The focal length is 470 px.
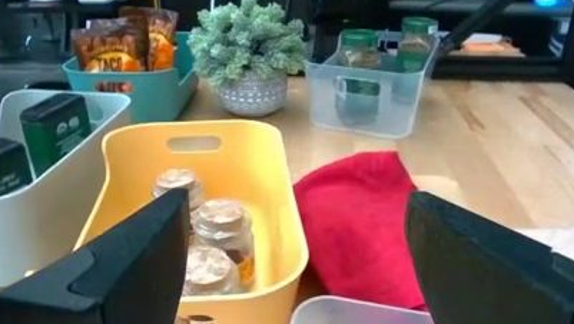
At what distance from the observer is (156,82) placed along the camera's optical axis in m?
0.523

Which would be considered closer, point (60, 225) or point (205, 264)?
point (205, 264)

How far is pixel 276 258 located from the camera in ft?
1.067

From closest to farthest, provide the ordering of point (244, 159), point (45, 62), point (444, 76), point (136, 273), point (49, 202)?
point (136, 273) → point (49, 202) → point (244, 159) → point (444, 76) → point (45, 62)

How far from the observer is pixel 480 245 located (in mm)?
80

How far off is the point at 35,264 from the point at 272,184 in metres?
0.184

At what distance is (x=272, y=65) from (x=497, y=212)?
0.919 ft

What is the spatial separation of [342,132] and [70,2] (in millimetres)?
1938

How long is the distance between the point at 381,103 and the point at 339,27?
0.226 m

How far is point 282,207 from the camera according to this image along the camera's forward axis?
314 millimetres

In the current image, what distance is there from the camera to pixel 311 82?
21.92 inches

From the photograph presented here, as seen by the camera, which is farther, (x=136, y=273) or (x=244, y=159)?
(x=244, y=159)

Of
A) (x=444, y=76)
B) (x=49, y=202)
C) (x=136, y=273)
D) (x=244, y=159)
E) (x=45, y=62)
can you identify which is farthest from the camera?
(x=45, y=62)

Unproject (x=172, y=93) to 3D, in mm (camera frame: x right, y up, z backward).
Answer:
(-139, 82, -546)

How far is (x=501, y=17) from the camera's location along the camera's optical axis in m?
0.936

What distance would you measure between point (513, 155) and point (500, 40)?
502 millimetres

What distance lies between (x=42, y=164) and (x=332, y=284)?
0.280 metres

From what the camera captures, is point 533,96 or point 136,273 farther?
point 533,96

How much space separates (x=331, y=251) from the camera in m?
0.309

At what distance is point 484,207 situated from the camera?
1.403ft

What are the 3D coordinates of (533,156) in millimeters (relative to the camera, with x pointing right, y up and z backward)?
(259, 6, -515)

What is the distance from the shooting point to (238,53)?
53.6 centimetres

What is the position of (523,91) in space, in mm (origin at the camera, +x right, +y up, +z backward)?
(340, 104, -695)
